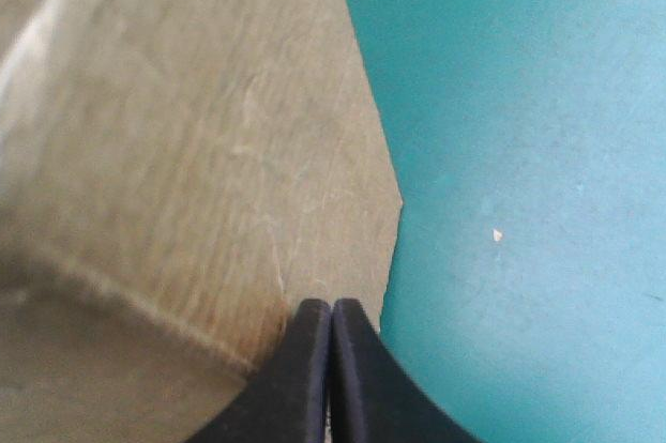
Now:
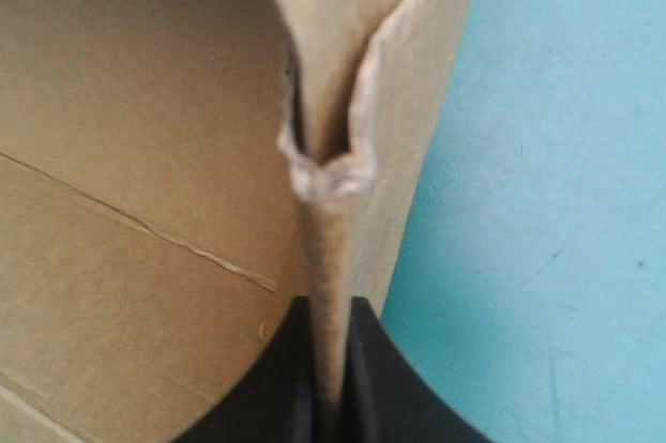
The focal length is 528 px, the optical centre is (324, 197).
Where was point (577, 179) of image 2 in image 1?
out of view
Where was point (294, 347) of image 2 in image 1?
on the gripper
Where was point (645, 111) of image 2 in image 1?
out of view
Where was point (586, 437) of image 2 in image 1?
out of view
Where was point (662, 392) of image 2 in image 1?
out of view
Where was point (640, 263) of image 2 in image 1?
out of view
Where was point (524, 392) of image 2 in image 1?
out of view
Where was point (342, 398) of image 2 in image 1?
on the gripper
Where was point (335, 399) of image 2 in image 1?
on the gripper
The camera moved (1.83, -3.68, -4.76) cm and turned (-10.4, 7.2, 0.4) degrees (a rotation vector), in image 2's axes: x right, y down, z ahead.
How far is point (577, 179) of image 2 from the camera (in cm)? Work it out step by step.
In image 1: out of view, so can't triangulate
Estimated depth ≈ 25.8 cm
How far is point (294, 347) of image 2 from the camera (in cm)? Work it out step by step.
In image 1: it moves with the camera, so can't triangulate
Estimated depth ≈ 9.4 cm
